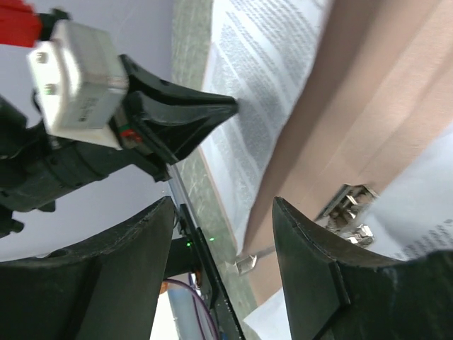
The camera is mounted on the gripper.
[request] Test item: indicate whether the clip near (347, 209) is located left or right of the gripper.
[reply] Looks like right.
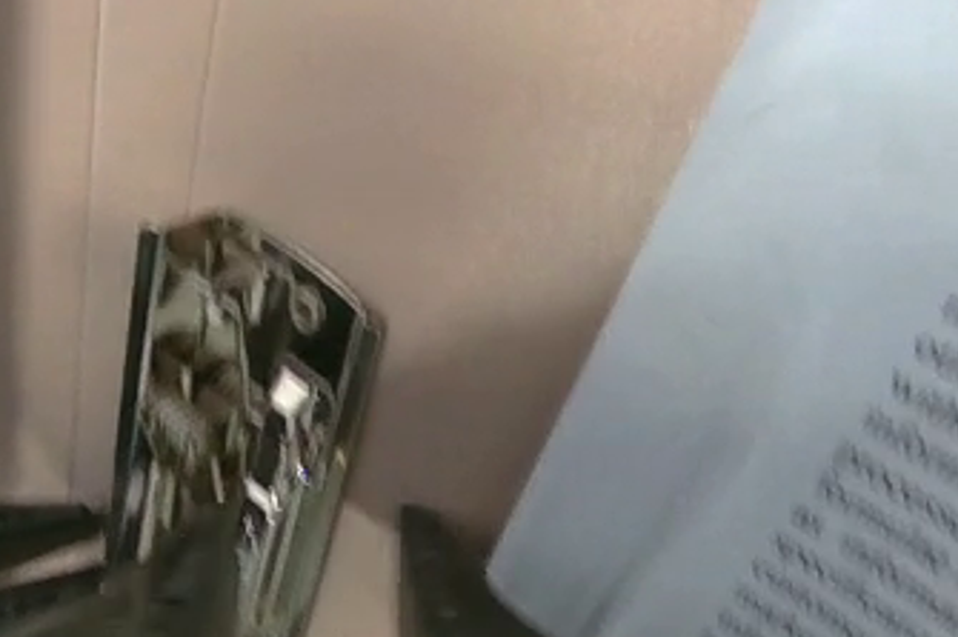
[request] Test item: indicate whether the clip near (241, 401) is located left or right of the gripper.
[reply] Looks like left.
